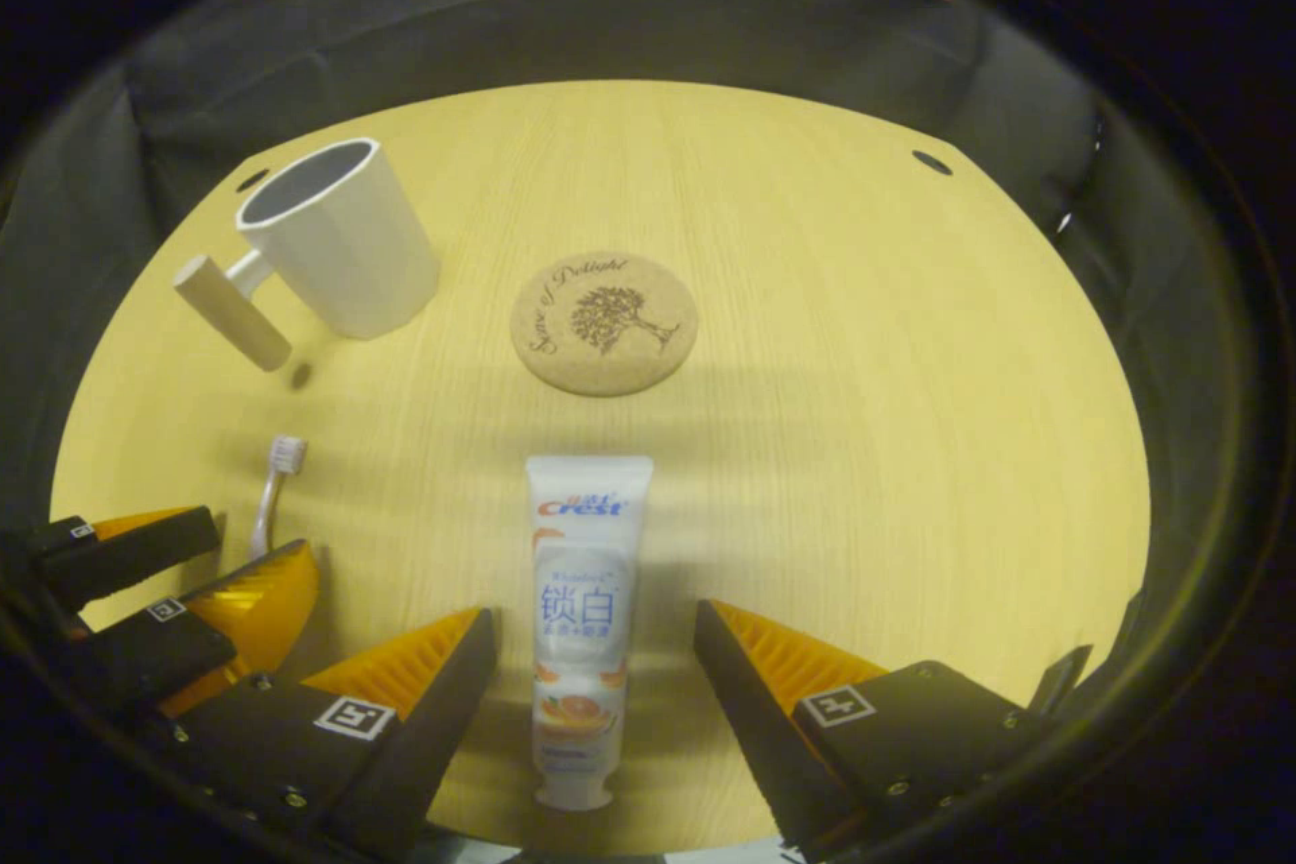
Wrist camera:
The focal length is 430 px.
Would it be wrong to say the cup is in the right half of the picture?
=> Yes.
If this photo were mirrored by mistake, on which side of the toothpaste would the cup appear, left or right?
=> Right.
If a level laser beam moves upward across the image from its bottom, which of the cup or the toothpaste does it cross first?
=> The toothpaste.
